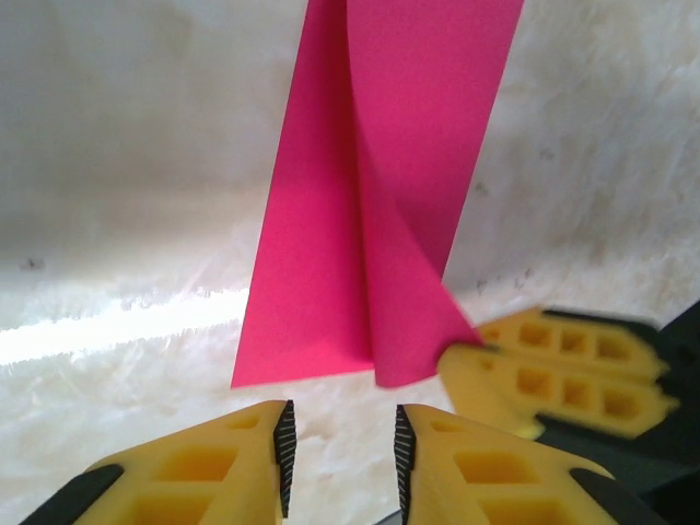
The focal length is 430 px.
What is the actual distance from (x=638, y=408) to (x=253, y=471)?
0.375 ft

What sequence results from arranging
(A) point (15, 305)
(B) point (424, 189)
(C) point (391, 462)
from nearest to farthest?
(A) point (15, 305)
(B) point (424, 189)
(C) point (391, 462)

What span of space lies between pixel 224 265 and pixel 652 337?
0.143m

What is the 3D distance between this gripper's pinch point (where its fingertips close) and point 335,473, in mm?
138

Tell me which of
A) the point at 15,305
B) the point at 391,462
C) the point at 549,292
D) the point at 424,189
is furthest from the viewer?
the point at 549,292

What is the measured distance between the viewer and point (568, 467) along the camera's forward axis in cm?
6.4

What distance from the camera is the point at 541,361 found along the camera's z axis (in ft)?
0.447

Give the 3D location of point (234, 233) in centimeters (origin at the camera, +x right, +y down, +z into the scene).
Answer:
(-3.5, -1.1, 14.1)

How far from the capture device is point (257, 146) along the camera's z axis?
136 mm

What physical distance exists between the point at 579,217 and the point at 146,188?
25.7 centimetres

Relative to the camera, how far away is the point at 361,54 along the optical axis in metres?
0.146

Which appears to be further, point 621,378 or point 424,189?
point 424,189

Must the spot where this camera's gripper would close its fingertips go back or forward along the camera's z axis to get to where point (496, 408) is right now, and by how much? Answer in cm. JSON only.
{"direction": "forward", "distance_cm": 3.5}

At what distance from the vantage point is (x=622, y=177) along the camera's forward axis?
0.956ft

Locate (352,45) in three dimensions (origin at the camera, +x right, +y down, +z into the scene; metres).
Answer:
(0.003, -0.074, 0.143)

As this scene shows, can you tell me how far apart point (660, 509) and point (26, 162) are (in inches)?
7.92

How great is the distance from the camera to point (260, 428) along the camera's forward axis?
7.6 cm

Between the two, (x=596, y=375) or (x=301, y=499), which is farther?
(x=301, y=499)

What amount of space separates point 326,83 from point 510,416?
0.119 metres

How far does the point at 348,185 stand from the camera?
0.161m

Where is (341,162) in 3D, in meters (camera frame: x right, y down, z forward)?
(0.000, -0.038, 0.156)

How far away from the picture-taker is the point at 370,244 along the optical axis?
0.155 meters

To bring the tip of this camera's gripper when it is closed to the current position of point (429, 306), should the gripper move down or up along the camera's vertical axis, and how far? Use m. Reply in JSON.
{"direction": "up", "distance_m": 0.021}

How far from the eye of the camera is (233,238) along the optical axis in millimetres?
141

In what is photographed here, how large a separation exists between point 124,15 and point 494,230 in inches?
7.26

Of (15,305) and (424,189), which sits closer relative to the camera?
(15,305)

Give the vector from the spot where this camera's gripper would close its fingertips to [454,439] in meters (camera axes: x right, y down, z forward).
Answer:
(0.018, -0.005, -0.021)
